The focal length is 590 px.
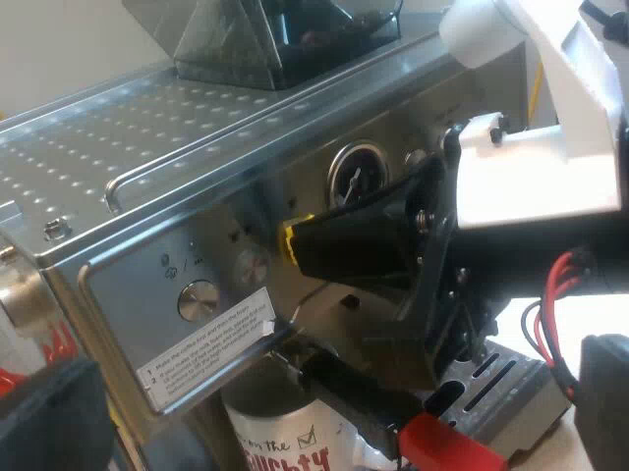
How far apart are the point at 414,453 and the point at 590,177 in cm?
14.5

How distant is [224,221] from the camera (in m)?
0.257

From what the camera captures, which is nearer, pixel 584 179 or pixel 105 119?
pixel 584 179

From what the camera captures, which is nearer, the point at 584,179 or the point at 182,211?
the point at 584,179

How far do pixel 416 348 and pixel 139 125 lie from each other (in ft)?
0.729

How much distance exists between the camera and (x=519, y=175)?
0.204m

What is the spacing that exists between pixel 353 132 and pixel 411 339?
14.4 centimetres

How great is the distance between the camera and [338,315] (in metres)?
0.388

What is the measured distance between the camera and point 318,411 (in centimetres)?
36.4

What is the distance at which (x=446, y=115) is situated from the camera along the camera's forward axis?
0.344 meters

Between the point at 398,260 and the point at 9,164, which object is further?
the point at 9,164

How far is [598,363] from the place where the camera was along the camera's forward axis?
107 millimetres

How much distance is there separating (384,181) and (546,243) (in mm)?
127

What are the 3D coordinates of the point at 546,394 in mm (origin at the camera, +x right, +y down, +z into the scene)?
(176, 114, 471)

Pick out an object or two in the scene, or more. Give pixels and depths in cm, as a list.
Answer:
- rail [197, 145]: 25.7 cm
- white mug [279, 444]: 36.6 cm
- slotted drip tray [500, 385]: 46.2 cm
- bean hopper [265, 34]: 33.3 cm

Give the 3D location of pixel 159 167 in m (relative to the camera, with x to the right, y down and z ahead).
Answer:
(-0.070, -0.036, 0.256)

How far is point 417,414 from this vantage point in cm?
27.9

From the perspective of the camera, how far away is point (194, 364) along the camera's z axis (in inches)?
10.42
